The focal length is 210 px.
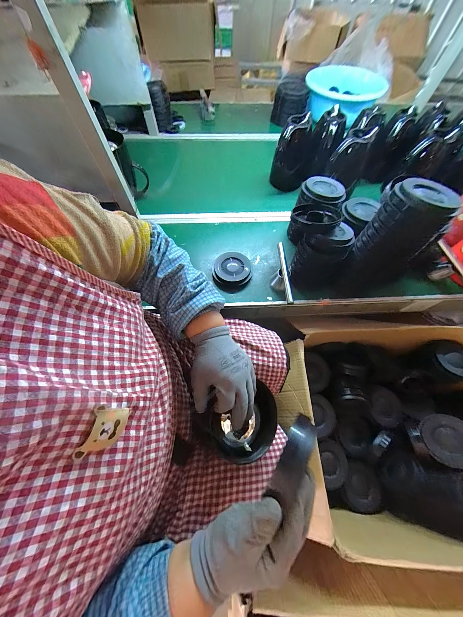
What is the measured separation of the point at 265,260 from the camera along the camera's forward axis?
26.37 inches

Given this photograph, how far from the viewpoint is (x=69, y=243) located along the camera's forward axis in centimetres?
21.9

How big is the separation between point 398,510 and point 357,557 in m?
0.298

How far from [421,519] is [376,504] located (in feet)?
0.317

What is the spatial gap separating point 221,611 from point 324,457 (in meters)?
1.020

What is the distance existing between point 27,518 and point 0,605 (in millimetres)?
40

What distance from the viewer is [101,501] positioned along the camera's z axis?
17.8cm

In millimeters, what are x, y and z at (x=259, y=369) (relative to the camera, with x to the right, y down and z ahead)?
(58, 125, 421)

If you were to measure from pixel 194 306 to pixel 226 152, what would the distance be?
0.964 metres

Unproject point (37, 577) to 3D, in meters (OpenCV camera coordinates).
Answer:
(-0.134, 0.186, 0.143)

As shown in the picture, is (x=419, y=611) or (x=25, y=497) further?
(x=419, y=611)

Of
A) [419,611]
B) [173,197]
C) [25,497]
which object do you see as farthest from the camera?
[173,197]

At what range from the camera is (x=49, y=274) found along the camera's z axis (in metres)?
0.179

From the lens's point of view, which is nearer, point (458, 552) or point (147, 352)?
point (147, 352)

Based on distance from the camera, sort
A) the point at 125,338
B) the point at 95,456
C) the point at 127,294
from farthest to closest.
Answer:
1. the point at 127,294
2. the point at 125,338
3. the point at 95,456

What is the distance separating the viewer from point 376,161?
0.797 m

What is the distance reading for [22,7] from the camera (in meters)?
0.334

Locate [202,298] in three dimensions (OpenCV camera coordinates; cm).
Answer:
(-4.4, -1.5, 31.6)

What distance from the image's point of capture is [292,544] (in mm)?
205

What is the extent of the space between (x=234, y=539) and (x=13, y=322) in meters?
0.288

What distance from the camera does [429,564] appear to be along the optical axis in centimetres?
38.7

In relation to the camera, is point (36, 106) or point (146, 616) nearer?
point (146, 616)

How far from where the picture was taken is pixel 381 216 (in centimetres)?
47.1
